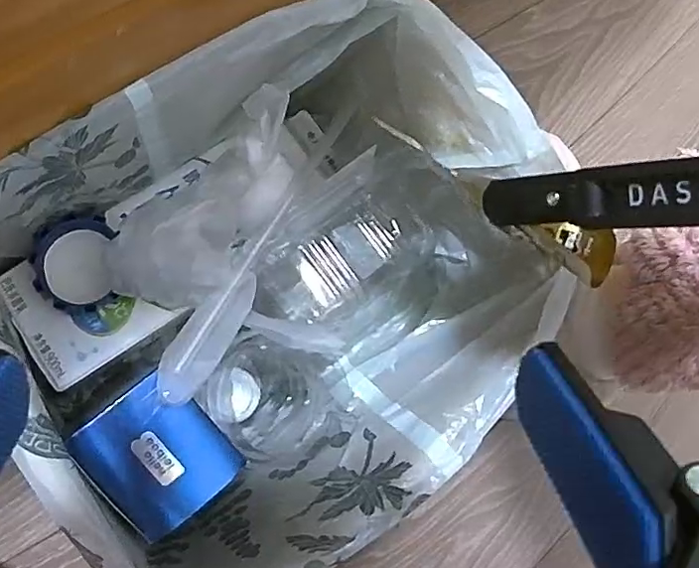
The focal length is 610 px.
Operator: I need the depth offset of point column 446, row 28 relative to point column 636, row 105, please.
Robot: approx. -369 mm
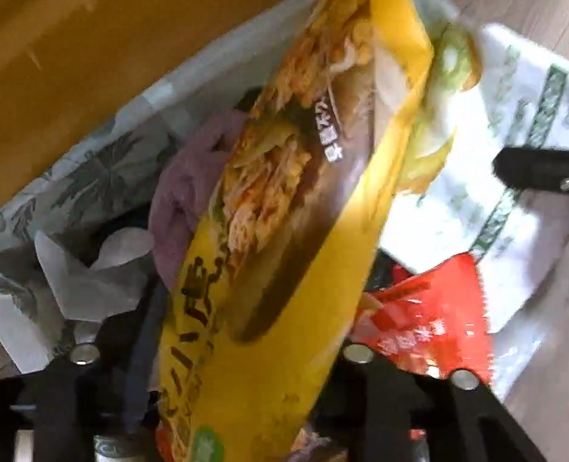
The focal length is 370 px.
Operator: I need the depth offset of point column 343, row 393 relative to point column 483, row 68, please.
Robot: approx. -60 mm
